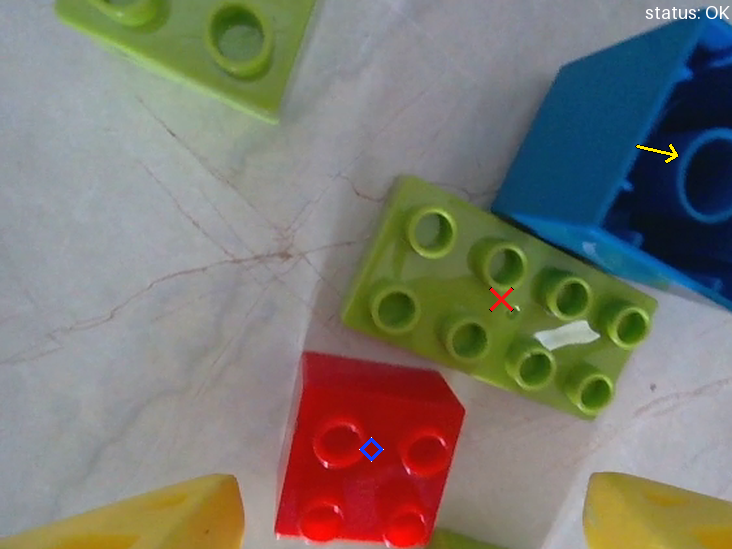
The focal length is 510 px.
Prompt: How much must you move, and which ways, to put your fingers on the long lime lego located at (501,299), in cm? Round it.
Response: right: 2 / up: 3 / forward: 2

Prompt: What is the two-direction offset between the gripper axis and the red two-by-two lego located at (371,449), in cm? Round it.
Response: left: 1 / up: 1

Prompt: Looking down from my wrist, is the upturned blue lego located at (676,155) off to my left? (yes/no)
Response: No.

